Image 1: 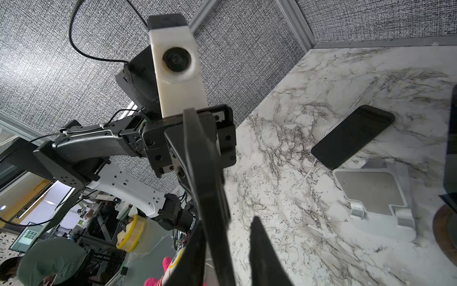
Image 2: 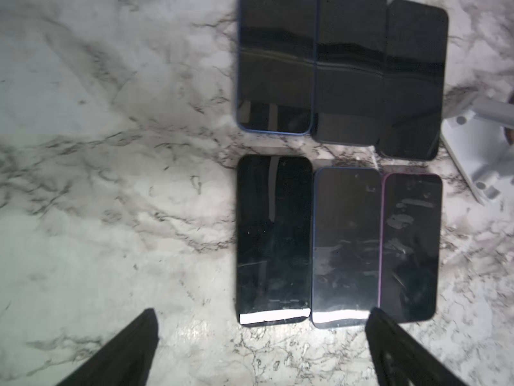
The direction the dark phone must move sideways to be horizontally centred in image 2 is left.
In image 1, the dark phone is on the right.
